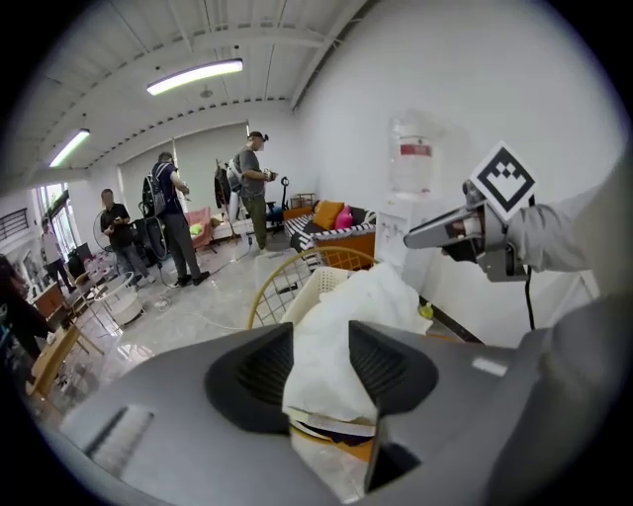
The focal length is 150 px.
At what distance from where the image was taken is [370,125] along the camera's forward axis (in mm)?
1045

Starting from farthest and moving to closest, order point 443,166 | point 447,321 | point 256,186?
1. point 256,186
2. point 447,321
3. point 443,166

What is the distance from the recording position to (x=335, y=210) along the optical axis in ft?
5.48

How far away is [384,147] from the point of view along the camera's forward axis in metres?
1.01

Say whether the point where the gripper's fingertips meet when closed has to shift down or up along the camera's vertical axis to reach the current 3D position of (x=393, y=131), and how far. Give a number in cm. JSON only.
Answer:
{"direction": "up", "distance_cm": 71.3}

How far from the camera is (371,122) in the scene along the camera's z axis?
1.02 metres

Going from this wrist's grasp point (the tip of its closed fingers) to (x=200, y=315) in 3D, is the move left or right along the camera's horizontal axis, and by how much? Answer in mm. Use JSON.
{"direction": "left", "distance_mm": 1130}

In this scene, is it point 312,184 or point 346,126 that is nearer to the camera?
point 346,126

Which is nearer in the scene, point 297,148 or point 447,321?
point 447,321

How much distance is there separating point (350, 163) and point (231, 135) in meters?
2.73

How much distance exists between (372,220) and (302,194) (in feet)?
6.21

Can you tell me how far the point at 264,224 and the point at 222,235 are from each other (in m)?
1.61

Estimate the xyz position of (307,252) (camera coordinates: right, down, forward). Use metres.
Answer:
(-0.036, 0.003, 0.440)

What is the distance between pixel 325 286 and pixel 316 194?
2.47 metres

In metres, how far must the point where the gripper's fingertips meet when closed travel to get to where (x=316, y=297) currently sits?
0.27

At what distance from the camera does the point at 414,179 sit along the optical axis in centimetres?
68.2

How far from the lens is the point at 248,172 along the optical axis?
154.3 cm

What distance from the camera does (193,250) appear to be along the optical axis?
4.834 feet

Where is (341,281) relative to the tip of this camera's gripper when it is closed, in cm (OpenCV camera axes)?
(5.3, 2.7, 28.5)

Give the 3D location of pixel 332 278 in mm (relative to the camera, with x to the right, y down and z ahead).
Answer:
(37, 73, 400)

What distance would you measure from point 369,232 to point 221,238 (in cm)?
307.2

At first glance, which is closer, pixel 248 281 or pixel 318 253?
pixel 318 253

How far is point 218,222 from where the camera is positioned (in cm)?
284.4

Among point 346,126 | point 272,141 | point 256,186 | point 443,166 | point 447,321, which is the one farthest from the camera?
point 272,141

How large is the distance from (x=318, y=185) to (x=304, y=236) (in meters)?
1.24

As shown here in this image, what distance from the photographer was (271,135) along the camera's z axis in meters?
2.52

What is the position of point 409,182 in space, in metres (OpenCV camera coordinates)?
(0.504, -0.386, 0.705)
